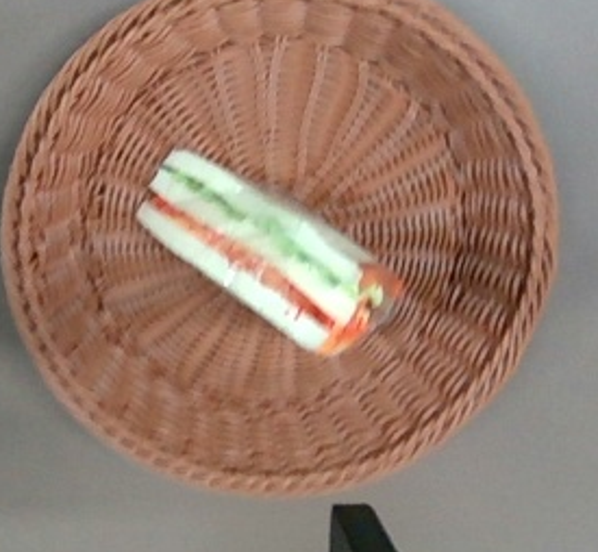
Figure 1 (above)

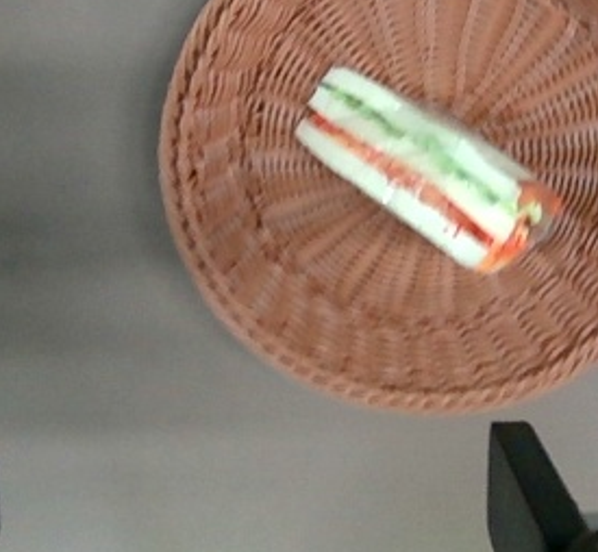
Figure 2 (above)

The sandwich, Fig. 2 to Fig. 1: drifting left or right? left
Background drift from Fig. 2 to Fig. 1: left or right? left
